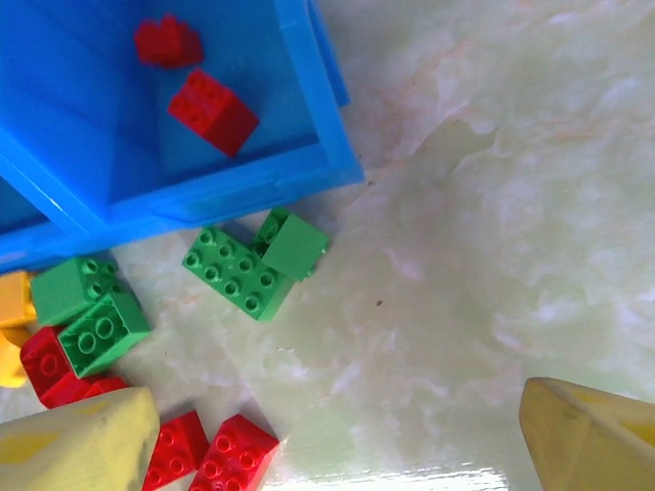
Prompt: Suppose someone mistakenly exchanged the positions of the yellow brick seen at <16, 307> and the long red lego seen at <206, 106>. Would the yellow brick seen at <16, 307> end up on the right or left of the long red lego seen at <206, 106> from this camera's view?
Response: Right

Prompt: To tow the yellow brick seen at <16, 307> closer to the centre of the photo, which side of it should the rope be tied to, left or right?
Response: Right

Prompt: If a hook dragged the blue tray seen at <100, 171> horizontally until it lined up with the picture's centre, would it move right or left?
Response: Right

Prompt: Sliding the long red lego seen at <206, 106> straight sideways in the image until it meets the small yellow lego seen at <12, 338>, which direction would it travel: right or left?
Response: Left

Prompt: Suppose a sheet of paper hides the photo's right half. Would most of the blue tray seen at <100, 171> be hidden?
Response: No

